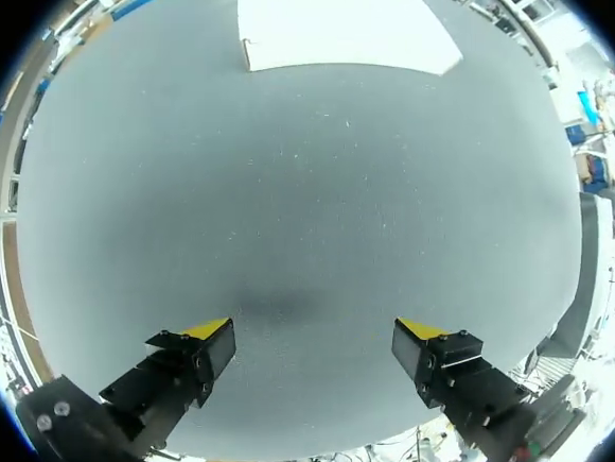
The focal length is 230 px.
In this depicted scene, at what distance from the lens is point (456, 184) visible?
0.172m

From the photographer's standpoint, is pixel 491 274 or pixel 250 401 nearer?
pixel 250 401

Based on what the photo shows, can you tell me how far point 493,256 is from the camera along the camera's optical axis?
0.581 ft

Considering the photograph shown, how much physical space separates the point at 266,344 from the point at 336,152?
0.522 feet

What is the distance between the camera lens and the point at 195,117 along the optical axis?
0.153 m

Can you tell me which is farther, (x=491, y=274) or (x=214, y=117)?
(x=491, y=274)

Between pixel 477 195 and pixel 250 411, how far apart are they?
1.009 feet

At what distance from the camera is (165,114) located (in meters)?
0.150

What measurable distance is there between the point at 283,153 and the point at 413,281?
0.146m

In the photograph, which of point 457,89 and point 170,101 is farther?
point 457,89

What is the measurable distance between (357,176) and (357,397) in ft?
0.653

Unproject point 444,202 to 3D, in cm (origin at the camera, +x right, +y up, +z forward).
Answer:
(12.1, 2.7, 17.1)

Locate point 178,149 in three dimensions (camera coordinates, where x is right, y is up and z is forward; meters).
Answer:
(-0.105, 0.068, 0.152)

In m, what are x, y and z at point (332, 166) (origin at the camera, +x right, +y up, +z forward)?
(0.018, 0.049, 0.162)

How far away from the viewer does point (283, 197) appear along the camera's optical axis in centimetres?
15.9

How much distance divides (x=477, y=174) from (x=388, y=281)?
0.148 meters

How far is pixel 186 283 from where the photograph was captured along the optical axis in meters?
0.153

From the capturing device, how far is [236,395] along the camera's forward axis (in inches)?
6.12

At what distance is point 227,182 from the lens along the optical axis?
0.156m

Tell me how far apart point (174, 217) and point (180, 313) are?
0.078m

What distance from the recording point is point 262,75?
15.7 centimetres
